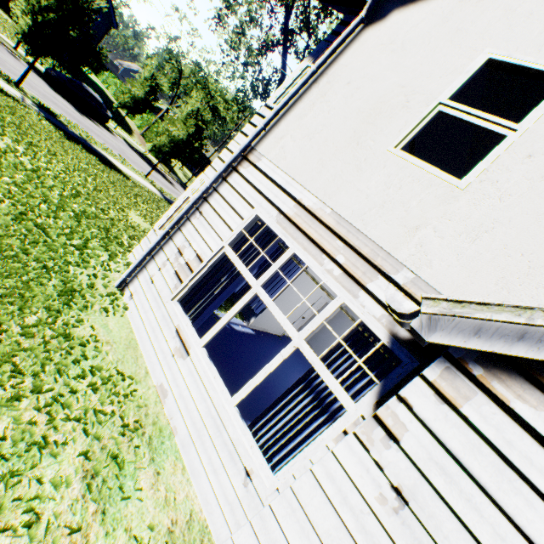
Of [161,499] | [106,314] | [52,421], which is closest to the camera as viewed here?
[52,421]

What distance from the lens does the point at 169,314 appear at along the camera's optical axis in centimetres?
422

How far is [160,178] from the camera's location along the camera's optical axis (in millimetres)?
26078

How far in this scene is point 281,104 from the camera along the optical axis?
4363mm

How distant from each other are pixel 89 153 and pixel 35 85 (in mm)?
8647

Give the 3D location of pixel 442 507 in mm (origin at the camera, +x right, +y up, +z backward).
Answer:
(1115, -1544, -1780)

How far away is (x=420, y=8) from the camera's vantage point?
3865 mm

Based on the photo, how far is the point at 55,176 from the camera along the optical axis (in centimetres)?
710

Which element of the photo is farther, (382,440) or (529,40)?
(529,40)

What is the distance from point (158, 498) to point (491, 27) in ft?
21.5

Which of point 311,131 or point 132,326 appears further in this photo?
point 132,326

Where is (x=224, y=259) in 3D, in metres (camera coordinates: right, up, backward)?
(-0.77, 0.20, -4.42)

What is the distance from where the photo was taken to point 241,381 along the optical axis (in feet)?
19.2

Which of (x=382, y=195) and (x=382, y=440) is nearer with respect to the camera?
(x=382, y=440)

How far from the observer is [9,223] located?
414cm

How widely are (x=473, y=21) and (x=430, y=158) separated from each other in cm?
465

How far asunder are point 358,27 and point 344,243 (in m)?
3.60

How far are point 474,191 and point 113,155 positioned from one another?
69.9ft

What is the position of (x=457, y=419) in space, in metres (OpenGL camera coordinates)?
(1.28, -1.02, -1.88)

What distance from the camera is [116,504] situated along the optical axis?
247 cm

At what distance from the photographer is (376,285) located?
297cm

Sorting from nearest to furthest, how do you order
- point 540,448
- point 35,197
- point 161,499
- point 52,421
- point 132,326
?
point 540,448
point 52,421
point 161,499
point 132,326
point 35,197

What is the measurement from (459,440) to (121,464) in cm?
299
